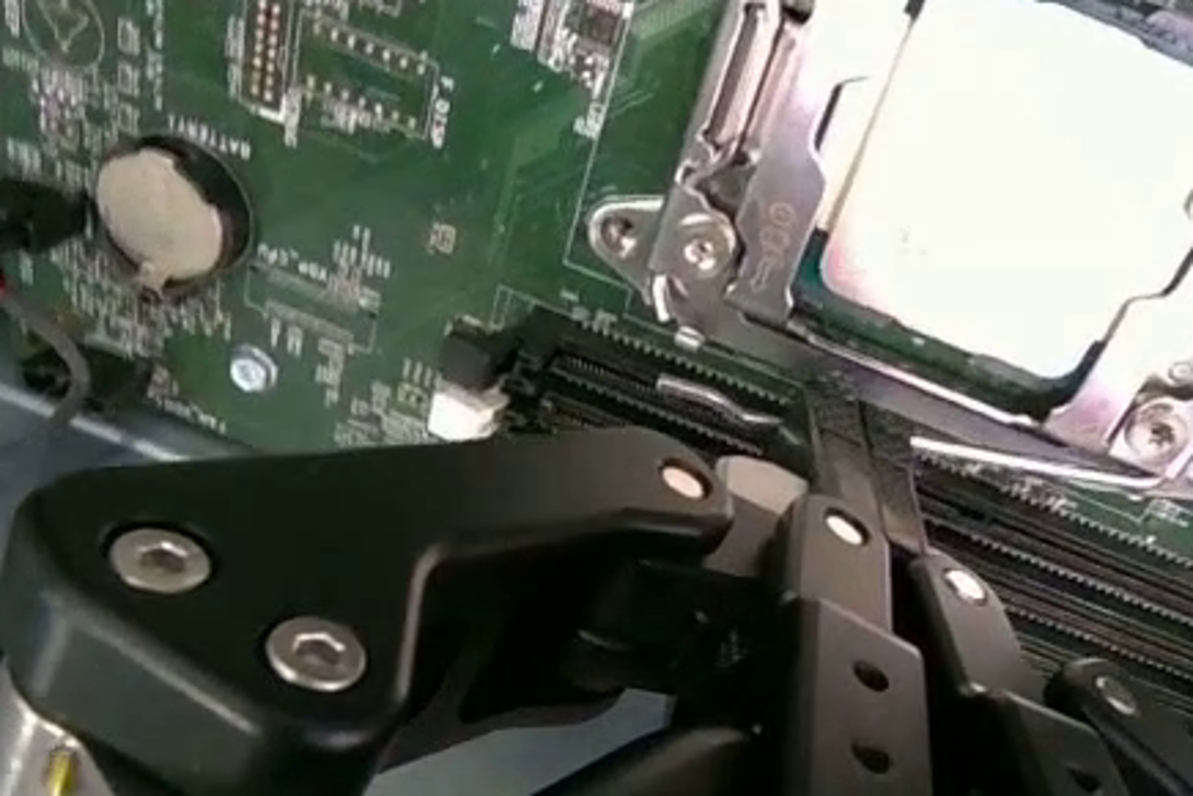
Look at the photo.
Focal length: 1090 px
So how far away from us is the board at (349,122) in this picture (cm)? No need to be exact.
16
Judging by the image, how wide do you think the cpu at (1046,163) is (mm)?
44
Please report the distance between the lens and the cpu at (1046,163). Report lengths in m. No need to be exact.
0.14
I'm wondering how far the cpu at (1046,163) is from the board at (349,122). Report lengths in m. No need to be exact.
0.10
